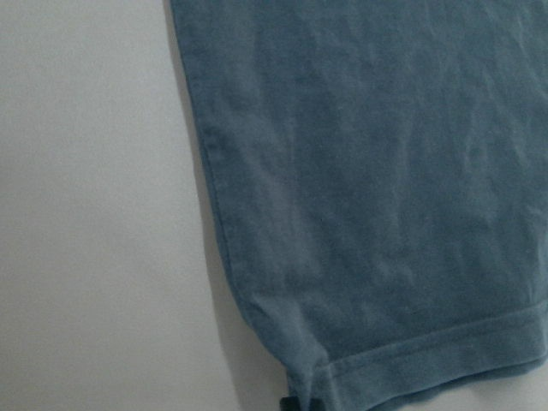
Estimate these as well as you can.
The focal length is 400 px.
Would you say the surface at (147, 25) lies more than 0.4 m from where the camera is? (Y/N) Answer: N
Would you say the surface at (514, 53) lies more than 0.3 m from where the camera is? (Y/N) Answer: N
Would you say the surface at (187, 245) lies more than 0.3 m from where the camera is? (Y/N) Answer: N
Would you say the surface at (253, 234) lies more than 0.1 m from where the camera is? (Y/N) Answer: Y
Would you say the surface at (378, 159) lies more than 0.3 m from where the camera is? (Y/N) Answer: N
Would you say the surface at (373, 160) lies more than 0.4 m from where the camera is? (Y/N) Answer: N
